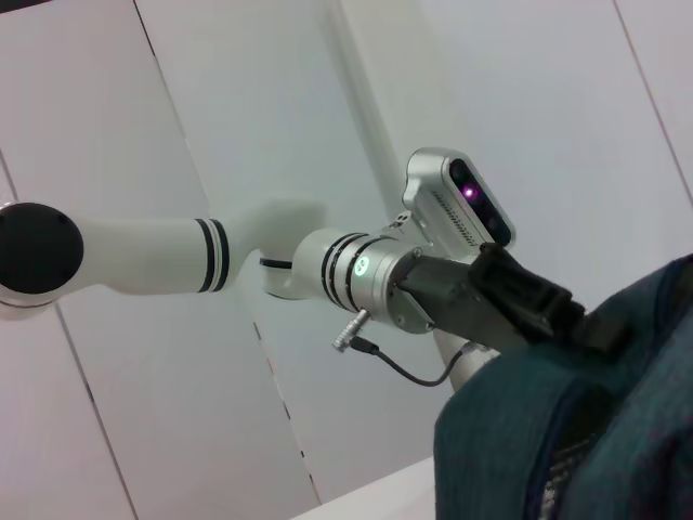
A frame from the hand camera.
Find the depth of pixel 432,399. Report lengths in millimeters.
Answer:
1415mm.
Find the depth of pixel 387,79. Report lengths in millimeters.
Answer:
1210mm.
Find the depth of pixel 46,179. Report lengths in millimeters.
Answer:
1397mm.
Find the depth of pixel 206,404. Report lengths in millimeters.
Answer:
1425mm.
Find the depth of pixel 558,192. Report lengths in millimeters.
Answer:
847mm.
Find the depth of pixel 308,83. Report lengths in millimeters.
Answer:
1392mm.
